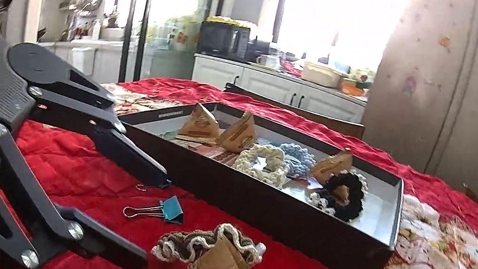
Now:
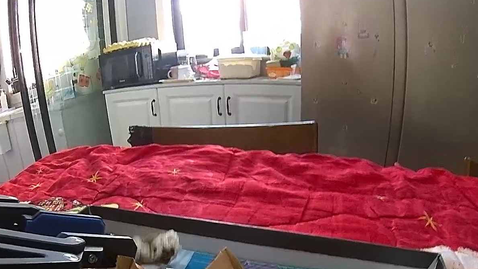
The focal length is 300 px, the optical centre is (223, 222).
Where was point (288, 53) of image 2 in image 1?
[365, 77]
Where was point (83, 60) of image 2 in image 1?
[187, 21]
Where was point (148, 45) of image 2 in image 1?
[248, 28]
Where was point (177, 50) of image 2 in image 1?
[271, 42]
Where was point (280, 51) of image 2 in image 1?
[359, 73]
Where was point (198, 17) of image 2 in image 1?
[298, 20]
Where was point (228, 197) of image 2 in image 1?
hidden
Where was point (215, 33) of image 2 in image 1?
[308, 40]
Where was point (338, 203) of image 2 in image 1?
hidden
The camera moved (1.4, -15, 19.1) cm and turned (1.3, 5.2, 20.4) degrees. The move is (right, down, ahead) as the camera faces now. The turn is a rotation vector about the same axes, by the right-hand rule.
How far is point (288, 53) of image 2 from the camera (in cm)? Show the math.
Match in image 1: (365, 77)
Lens distortion: too large to triangulate
Estimated depth: about 154.6 cm
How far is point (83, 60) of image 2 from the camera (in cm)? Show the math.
Match in image 1: (187, 21)
Lens distortion: too large to triangulate
Estimated depth: about 178.0 cm
